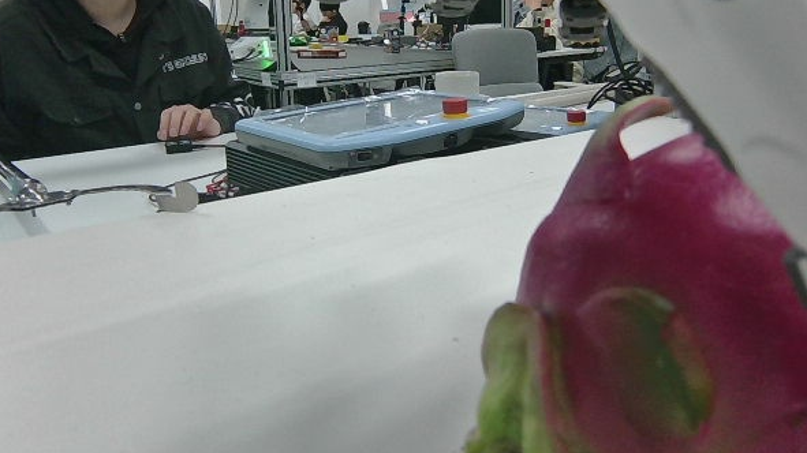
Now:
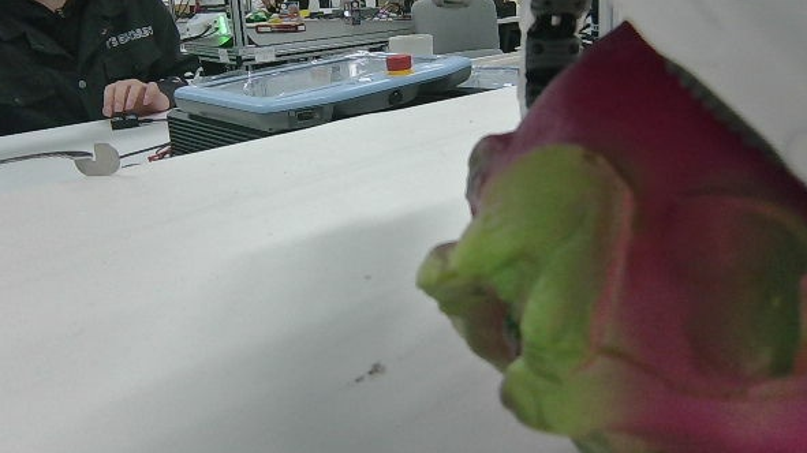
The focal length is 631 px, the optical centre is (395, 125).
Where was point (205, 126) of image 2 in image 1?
[263, 159]
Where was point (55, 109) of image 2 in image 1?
[111, 130]
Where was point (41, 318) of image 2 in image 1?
[151, 362]
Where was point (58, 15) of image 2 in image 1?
[119, 40]
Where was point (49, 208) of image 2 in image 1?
[137, 244]
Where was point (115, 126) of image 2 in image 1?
[169, 150]
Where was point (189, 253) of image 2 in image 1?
[278, 301]
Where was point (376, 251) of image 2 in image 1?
[459, 311]
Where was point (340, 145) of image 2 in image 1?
[405, 191]
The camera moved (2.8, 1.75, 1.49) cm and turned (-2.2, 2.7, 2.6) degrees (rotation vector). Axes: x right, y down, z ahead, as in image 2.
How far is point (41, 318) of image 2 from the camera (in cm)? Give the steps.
Match in image 1: (151, 362)
Lens distortion: small
With the camera's turn undone = (151, 362) rotated by (2.2, -2.7, -2.6) degrees = (130, 350)
Parallax in x = 130 − 41 = 89 px
Pixels from centre = 130 − 395 = -265 px
Depth = (focal length × move right − pixels from centre × move ahead) / parallax = (631 × 2.8 − (-265) × 1.49) / 89 = (1766.8 − (-394.85)) / 89 = 2161.65 / 89 = 24.3 cm
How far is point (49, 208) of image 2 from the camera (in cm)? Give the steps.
Match in image 1: (137, 244)
Lens distortion: small
With the camera's turn undone = (137, 244) rotated by (2.2, -2.7, -2.6) degrees = (109, 234)
Parallax in x = 109 − 49 = 60 px
Pixels from centre = 109 − 395 = -286 px
Depth = (focal length × move right − pixels from centre × move ahead) / parallax = (631 × 2.8 − (-286) × 1.49) / 60 = (1766.8 − (-426.14)) / 60 = 2192.94 / 60 = 36.5 cm
